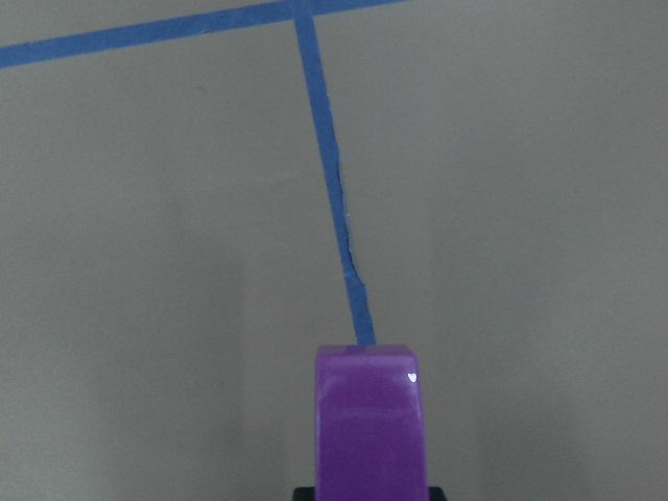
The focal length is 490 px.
real distance the surface at x=22, y=394 to the surface at x=652, y=243 - 34 cm
the surface at x=442, y=136 z distance from camera - 25 cm
the surface at x=652, y=243 range from camera - 27 cm
